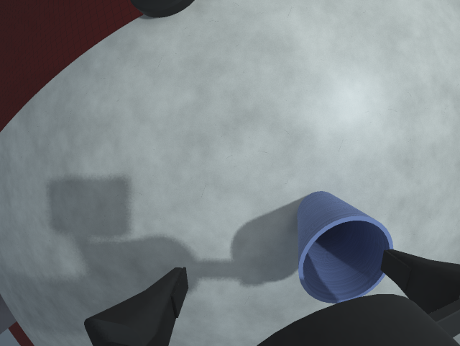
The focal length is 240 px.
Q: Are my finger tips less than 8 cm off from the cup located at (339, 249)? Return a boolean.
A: False
